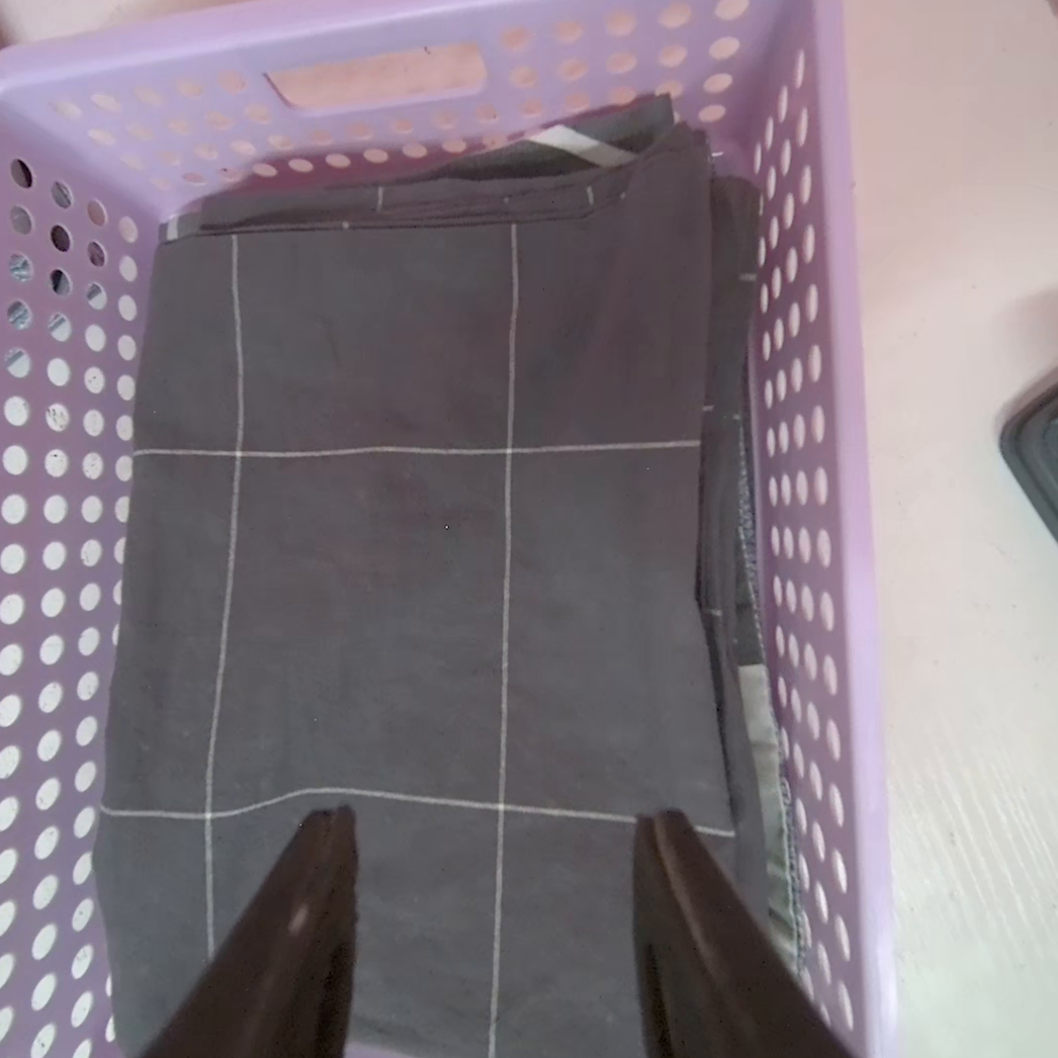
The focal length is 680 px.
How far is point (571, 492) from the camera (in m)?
0.217
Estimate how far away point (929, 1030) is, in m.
0.223
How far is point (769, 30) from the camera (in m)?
0.187
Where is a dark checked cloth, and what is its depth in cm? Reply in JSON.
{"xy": [423, 632], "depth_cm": 21.8}
